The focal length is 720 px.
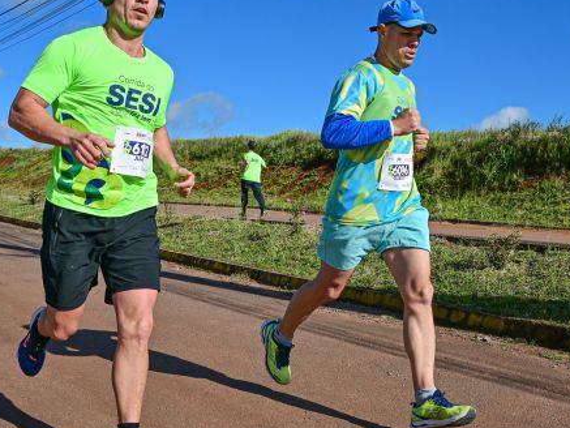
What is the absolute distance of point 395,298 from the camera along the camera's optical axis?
7230 millimetres

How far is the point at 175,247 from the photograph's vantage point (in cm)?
1192

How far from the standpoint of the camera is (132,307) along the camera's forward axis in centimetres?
297

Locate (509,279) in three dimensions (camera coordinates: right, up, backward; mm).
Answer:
(2379, -700, -7726)

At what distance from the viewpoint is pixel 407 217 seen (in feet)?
12.3

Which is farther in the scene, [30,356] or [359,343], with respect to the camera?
[359,343]

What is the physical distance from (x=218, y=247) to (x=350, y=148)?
816cm

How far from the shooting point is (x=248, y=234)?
12.4m

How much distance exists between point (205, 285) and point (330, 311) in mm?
2098

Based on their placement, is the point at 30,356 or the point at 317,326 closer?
the point at 30,356

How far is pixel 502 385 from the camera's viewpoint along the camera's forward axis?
447 centimetres

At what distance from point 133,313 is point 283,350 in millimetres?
1440

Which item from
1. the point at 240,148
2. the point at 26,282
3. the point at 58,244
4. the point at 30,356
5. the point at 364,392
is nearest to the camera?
the point at 58,244

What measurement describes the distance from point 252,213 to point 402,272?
15255 millimetres

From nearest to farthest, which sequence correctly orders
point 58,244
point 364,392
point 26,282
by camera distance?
point 58,244
point 364,392
point 26,282

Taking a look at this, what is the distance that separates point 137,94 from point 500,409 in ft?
8.45

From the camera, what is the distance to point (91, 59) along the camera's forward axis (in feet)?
9.81

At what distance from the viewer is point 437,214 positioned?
56.6 ft

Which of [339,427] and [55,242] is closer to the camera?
[55,242]

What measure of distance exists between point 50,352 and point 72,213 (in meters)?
2.08

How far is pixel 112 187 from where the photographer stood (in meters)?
3.03

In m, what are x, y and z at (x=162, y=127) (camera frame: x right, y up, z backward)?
(-0.58, 0.41, -3.38)

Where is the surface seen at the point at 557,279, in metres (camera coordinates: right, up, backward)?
(2.80, -0.68, -7.50)
